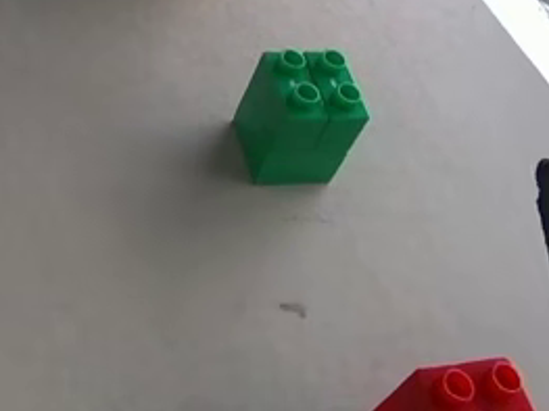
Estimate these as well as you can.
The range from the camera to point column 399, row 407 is 23 cm.
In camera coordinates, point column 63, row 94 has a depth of 28 cm.
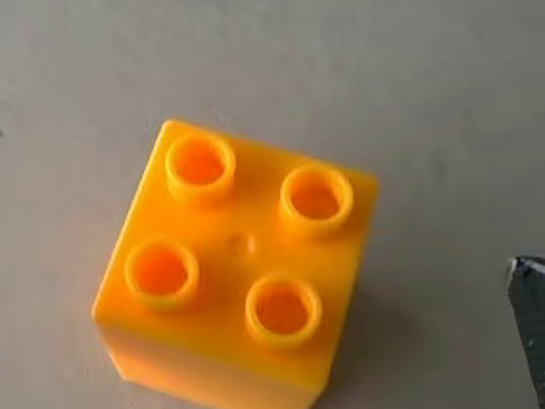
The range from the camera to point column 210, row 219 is 10 cm.
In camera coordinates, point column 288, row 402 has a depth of 11 cm.
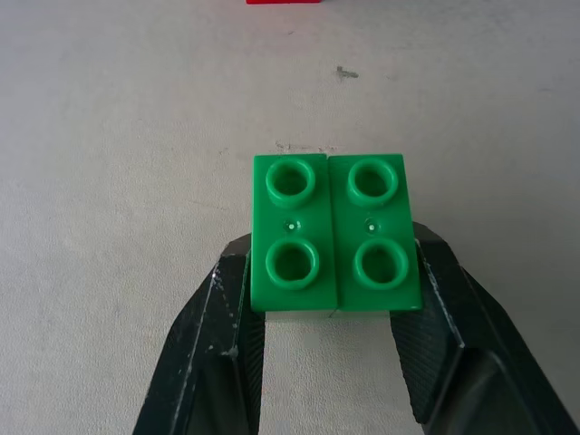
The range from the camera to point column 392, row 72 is 14 cm.
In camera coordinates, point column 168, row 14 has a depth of 15 cm.
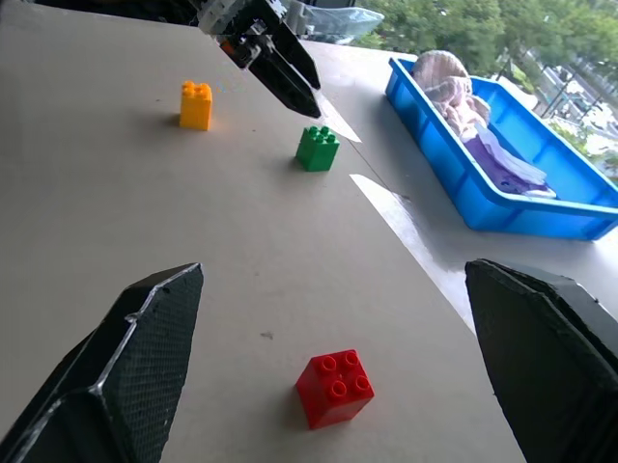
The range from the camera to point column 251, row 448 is 21 cm.
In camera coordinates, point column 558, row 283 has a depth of 7 cm.
